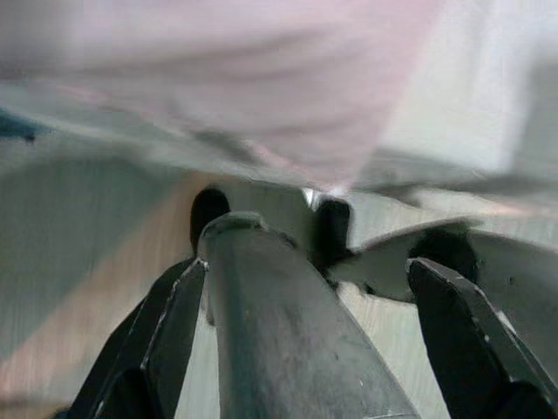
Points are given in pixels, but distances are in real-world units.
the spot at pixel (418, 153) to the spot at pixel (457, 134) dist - 3.1 cm.
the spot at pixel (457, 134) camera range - 25.0 cm.
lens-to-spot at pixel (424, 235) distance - 32.5 cm.
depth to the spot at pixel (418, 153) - 24.9 cm.
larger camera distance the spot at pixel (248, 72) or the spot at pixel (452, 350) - The spot at pixel (248, 72).
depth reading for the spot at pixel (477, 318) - 7.8 cm.
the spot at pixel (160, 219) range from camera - 67.5 cm.
